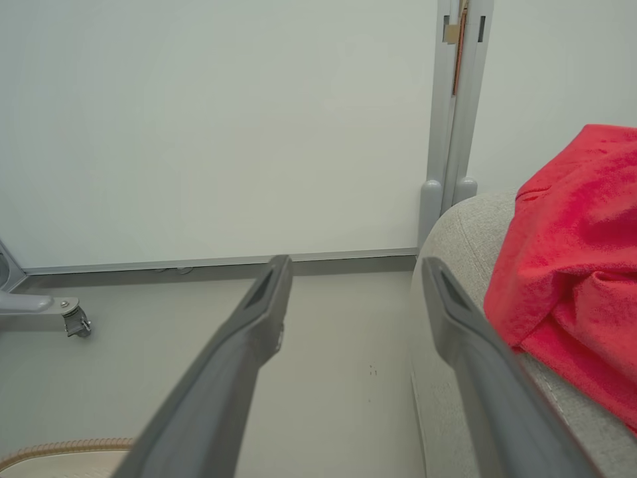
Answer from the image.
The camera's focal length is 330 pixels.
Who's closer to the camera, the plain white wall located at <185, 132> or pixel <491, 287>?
pixel <491, 287>
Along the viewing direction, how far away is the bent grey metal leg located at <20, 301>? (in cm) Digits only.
68.4
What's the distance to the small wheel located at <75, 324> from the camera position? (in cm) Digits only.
67.4
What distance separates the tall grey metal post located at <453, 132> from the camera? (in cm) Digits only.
56.4
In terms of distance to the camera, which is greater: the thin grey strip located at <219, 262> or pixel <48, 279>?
pixel <48, 279>
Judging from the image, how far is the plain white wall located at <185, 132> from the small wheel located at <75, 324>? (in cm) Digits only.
44.4
